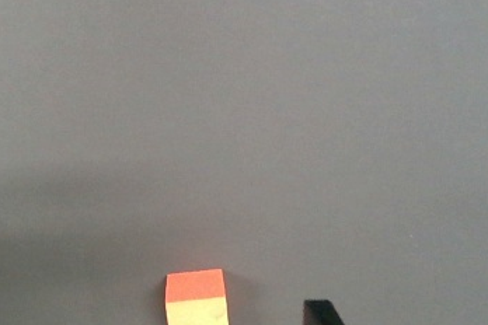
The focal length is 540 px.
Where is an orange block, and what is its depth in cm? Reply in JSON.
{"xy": [195, 293], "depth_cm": 55.4}
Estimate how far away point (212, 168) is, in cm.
56.5
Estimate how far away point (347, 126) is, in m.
0.55
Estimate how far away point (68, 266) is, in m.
0.59
